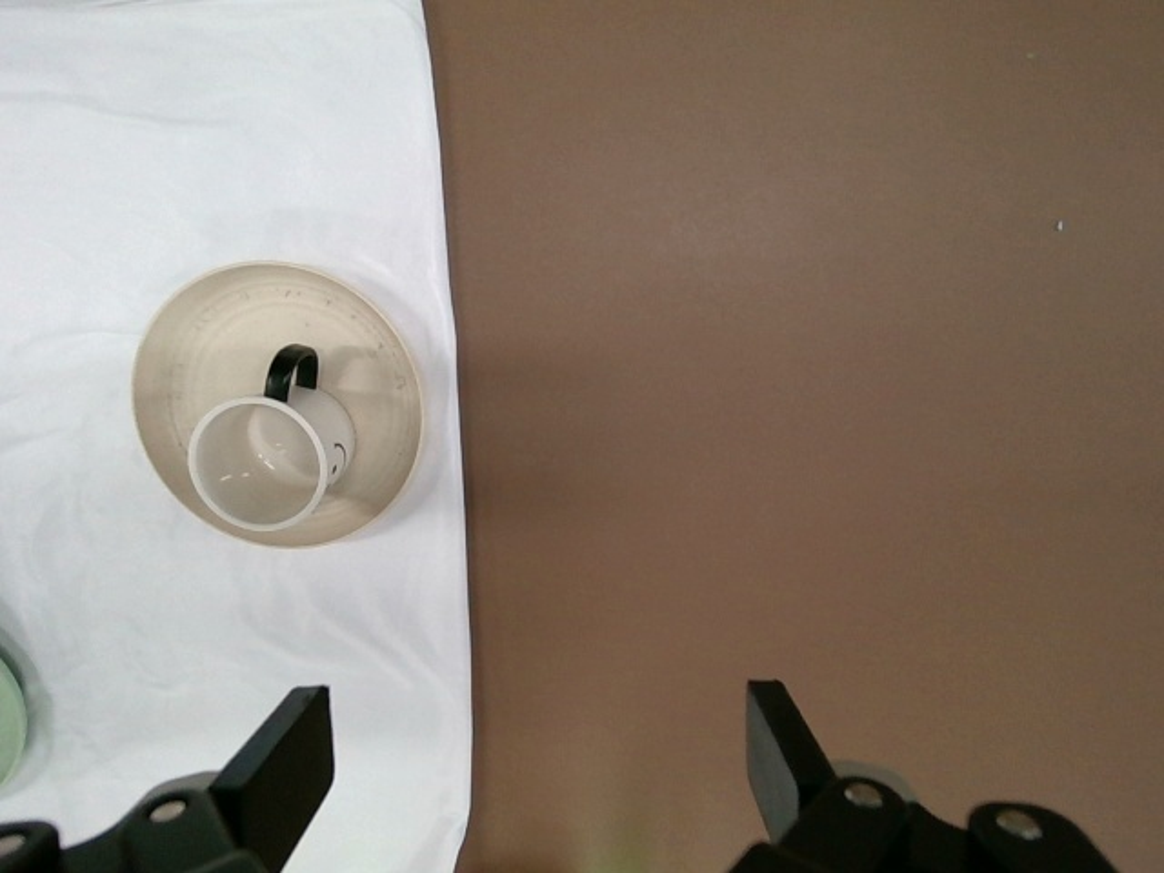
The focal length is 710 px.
the beige plate at x=208, y=350 span across: 222 millimeters
closer to viewer the mug at x=264, y=459 vs the dark handle at x=297, y=362: the dark handle
estimated depth of the beige plate at x=208, y=350: 552 millimeters
